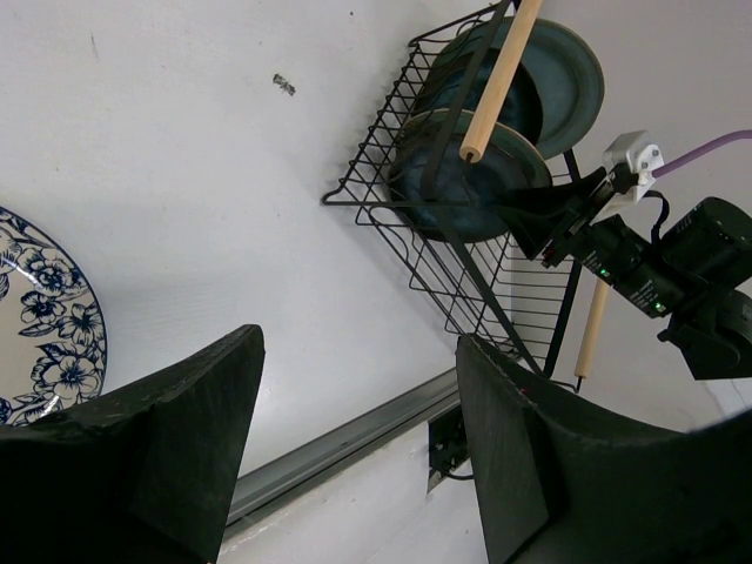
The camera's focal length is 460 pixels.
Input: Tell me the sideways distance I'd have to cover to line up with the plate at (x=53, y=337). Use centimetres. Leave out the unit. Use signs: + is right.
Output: -21.5
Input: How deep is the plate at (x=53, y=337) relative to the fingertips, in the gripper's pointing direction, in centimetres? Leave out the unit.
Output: 8.7
